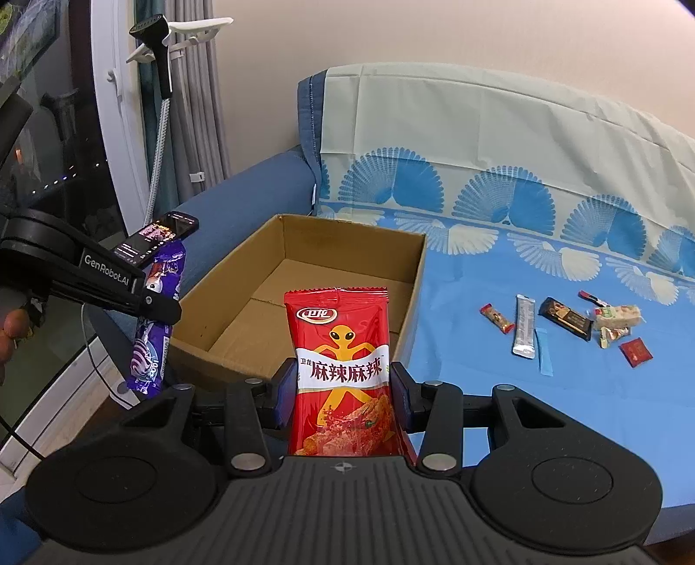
Of the two, pixel <457, 209> and pixel <112, 300>, the farther is pixel <457, 209>.
The additional distance from the camera to pixel <316, 102>, beyond pixel <411, 270>, is 8 inches.
When pixel <436, 252> and pixel <280, 330> are compared by distance to the camera, the closer is pixel <280, 330>.
From the viewpoint of this photo, pixel <126, 93> is 31 inches away.
